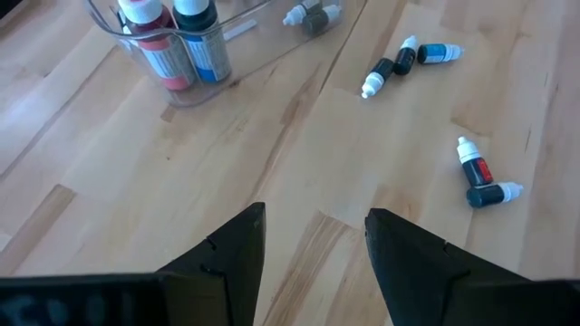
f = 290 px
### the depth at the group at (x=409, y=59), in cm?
30.3 centimetres.

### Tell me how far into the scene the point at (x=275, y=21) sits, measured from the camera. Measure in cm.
33.7 centimetres.

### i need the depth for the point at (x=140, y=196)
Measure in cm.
26.1 centimetres.

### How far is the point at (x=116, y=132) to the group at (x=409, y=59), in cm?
30.3 centimetres.

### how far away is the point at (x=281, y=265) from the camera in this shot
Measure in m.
0.243 metres.

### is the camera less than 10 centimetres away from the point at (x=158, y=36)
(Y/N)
N.

